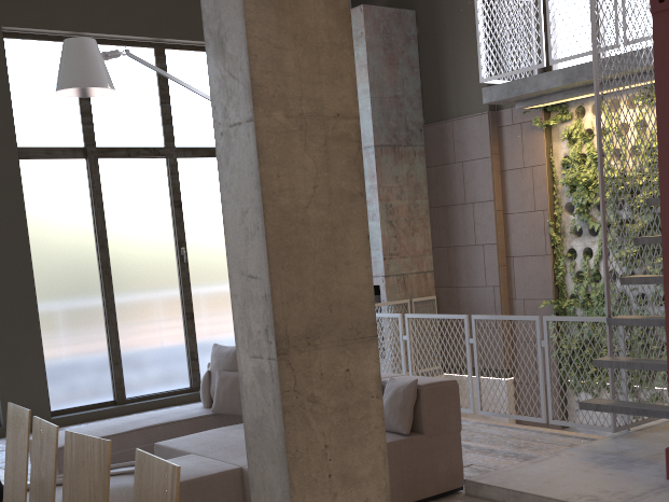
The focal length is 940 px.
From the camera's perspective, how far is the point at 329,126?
4053mm

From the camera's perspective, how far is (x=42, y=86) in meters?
10.8

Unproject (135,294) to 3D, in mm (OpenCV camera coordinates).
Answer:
(-2331, 527, 11297)

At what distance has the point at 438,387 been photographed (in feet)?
20.2

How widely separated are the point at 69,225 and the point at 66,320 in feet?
3.48

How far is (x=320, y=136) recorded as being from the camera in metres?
4.03

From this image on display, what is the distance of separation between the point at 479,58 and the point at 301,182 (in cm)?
656

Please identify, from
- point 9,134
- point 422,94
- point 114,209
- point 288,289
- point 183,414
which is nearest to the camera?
point 288,289

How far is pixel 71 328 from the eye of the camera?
35.6 ft

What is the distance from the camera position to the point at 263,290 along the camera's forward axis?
390cm

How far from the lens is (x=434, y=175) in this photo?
468 inches

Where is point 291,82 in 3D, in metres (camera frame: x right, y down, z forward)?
(-0.17, -0.68, 3.96)

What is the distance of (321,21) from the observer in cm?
406

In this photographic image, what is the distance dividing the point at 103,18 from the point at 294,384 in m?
8.17

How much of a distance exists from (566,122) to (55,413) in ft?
21.4

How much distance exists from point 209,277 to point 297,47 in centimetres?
809

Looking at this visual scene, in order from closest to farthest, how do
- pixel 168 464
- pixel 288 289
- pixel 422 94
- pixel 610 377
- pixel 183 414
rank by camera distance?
1. pixel 168 464
2. pixel 288 289
3. pixel 610 377
4. pixel 183 414
5. pixel 422 94

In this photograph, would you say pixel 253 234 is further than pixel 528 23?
No

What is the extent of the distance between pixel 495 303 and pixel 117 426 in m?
5.17

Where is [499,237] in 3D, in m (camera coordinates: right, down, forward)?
(1.94, -0.16, 11.08)

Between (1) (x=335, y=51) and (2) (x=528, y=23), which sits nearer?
(1) (x=335, y=51)

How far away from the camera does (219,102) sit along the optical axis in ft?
13.3

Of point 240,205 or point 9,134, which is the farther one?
point 9,134
